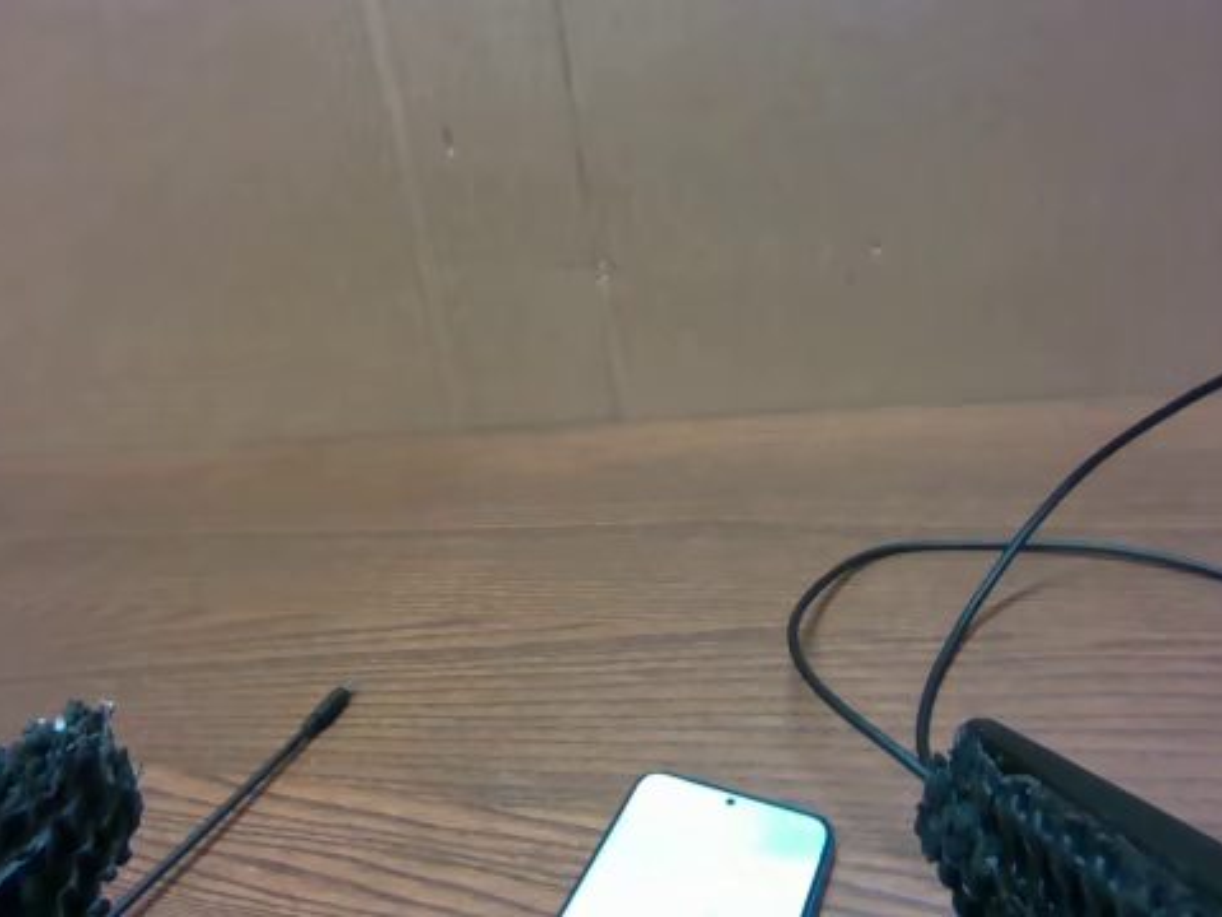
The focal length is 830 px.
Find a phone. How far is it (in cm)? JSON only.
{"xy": [711, 852], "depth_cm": 27.8}
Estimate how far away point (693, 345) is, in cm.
60.2
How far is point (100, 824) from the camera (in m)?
0.088
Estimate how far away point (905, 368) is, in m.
0.558
